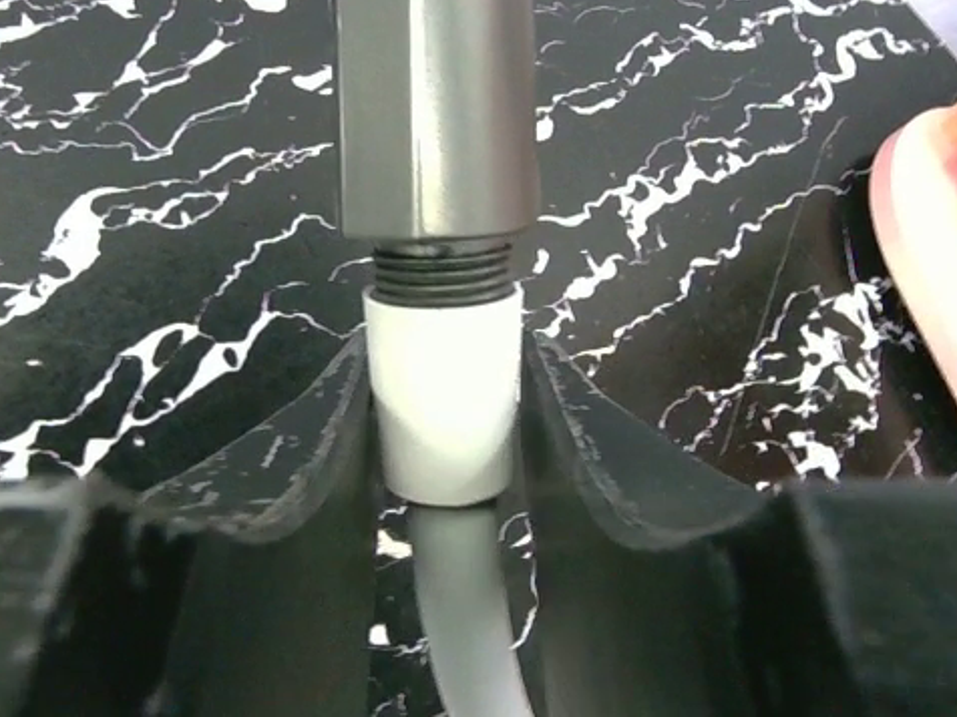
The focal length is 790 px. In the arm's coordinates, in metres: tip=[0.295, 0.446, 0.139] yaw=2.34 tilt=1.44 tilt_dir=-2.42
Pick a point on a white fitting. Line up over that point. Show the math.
White fitting: pixel (445, 364)
Where the gripper would land: (454, 346)
Offset right in the picture ≈ -0.013 m
Offset up in the picture ≈ -0.019 m
Picture right, in the arm's axes = (cos(yaw), sin(yaw)) = (cos(2.34), sin(2.34)) = (-0.696, 0.718)
Picture up, in the arm's axes = (-sin(yaw), cos(yaw)) = (-0.718, -0.696)
Move = offset right × picture right + offset up × picture up = -0.013 × (-0.696, 0.718) + (-0.019) × (-0.718, -0.696) = (0.023, 0.004) m
New position = tip + move = (0.295, 0.446) + (0.023, 0.004) = (0.318, 0.450) m
Length of the move = √(0.023² + 0.004²) = 0.023 m
Already lined up (within 0.02 m)? 0.023 ≥ 0.02, so no
